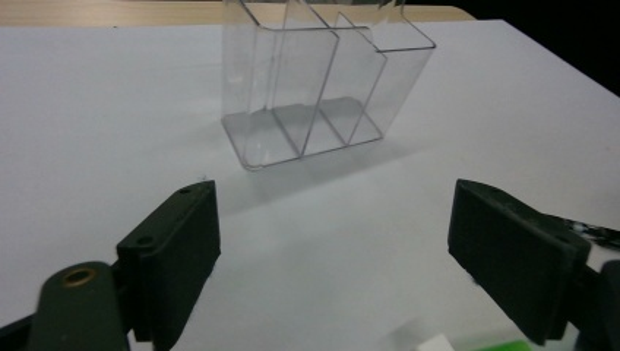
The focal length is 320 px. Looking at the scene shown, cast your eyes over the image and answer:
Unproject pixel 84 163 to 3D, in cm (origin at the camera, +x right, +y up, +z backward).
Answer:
(-13.9, 0.8, -19.4)

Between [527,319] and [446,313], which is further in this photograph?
[446,313]

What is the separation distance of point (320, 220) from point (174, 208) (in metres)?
0.14

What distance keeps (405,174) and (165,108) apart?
0.19 m

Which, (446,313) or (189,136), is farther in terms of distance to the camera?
(189,136)

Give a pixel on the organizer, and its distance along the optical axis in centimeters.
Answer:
(315,81), 19.0 centimeters

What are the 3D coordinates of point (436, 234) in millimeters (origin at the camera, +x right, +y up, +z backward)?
(88, -41, -220)

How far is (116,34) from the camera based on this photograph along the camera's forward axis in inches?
11.30

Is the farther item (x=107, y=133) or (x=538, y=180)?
(x=538, y=180)

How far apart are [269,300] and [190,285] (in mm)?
99

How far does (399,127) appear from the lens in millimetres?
292

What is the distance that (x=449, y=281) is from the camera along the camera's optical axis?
0.20m

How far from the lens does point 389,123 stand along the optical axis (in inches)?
10.08

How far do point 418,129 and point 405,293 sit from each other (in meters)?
0.16

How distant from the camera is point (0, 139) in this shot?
0.627ft

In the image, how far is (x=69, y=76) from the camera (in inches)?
9.38

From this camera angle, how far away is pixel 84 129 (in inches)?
8.29

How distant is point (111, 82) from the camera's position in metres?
0.24
